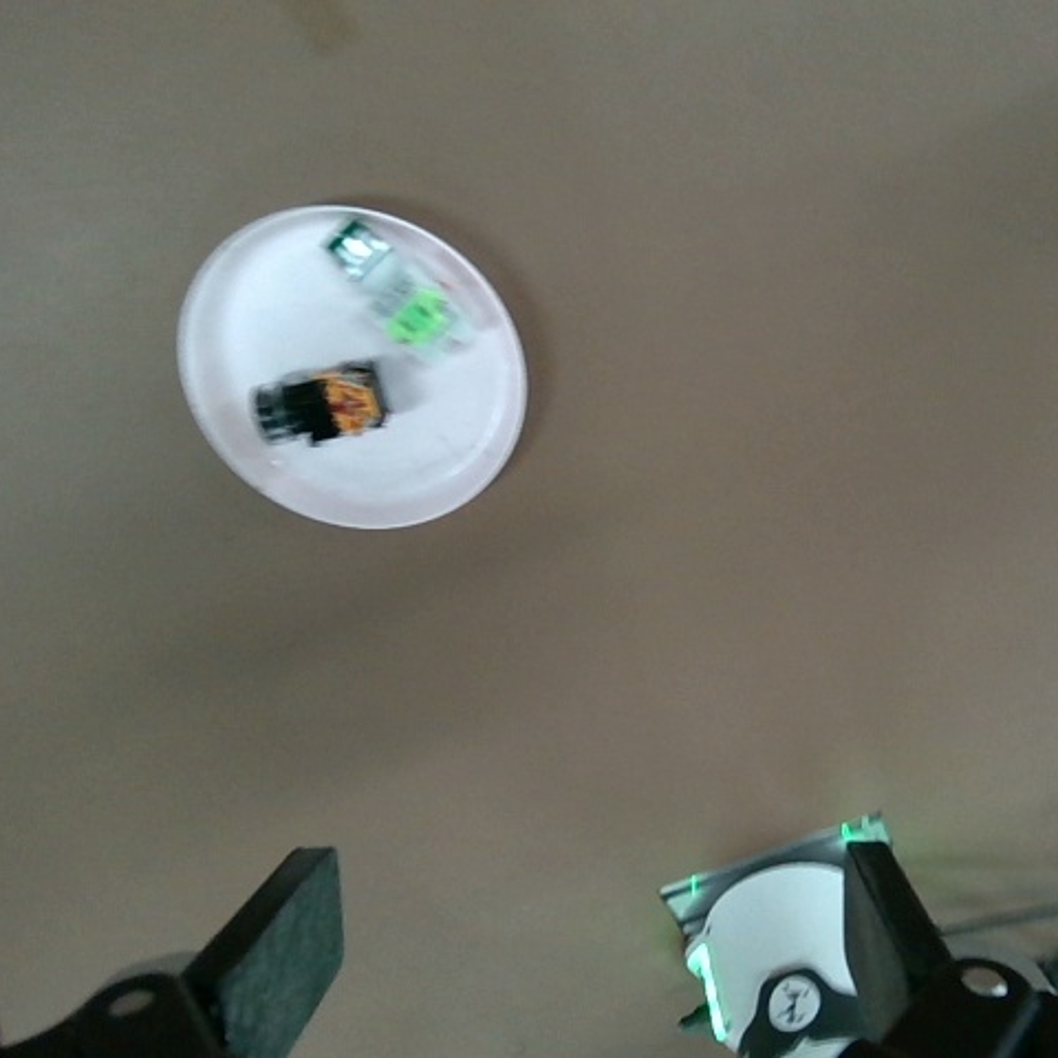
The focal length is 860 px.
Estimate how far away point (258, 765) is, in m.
0.615
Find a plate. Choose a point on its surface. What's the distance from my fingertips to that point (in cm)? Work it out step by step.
Where the fingertips would meet: pixel (599, 861), depth ≈ 16.4 cm
Plate: pixel (272, 309), depth ≈ 46.9 cm
Ahead = object depth − fingertip depth = 46.9 − 16.4 = 30.5 cm
Right of the fingertips ≈ -20.0 cm
Down from the fingertips ≈ -18.9 cm
Distance = √(ahead² + right² + down²) = √(30.5² + (-20.0)² + (-18.9)²) = 41.1 cm
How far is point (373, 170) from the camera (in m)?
0.442
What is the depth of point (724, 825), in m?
0.673
